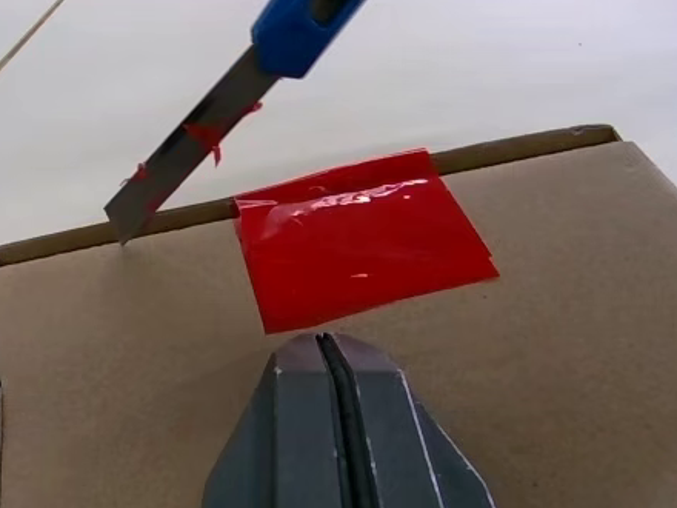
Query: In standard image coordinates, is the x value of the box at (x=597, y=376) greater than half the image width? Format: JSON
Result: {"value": "yes"}
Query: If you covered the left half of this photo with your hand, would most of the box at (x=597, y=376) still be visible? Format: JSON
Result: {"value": "yes"}
